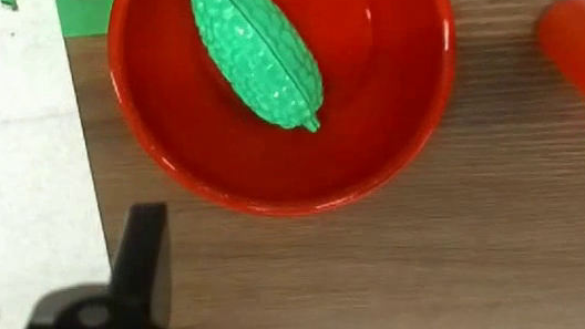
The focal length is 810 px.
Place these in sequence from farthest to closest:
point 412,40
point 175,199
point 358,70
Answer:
1. point 175,199
2. point 358,70
3. point 412,40

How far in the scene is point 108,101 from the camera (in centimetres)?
43.9

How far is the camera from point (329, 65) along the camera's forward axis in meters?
0.42

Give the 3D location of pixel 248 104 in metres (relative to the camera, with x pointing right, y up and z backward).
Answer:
(-0.022, 0.029, -0.395)

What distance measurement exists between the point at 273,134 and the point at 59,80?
0.84m

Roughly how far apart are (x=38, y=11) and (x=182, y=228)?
2.609 feet

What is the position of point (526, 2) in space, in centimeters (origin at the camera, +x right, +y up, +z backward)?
(11.6, 8.0, -40.8)

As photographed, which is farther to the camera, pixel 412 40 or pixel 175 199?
pixel 175 199

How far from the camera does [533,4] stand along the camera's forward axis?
408 millimetres

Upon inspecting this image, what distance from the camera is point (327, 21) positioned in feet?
1.34

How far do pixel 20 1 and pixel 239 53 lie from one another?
0.88 meters

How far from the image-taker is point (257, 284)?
0.48m

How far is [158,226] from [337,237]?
0.32 metres

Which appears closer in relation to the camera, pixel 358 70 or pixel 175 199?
pixel 358 70

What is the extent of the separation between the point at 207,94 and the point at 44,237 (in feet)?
3.08

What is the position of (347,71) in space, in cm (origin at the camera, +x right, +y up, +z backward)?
(2.8, 4.8, -41.7)

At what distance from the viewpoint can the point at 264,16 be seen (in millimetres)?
377

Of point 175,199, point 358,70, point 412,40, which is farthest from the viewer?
point 175,199

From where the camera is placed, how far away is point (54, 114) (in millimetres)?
1207

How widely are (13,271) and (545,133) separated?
1.06 m

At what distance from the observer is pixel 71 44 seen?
0.43 m

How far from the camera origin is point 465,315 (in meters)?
0.48
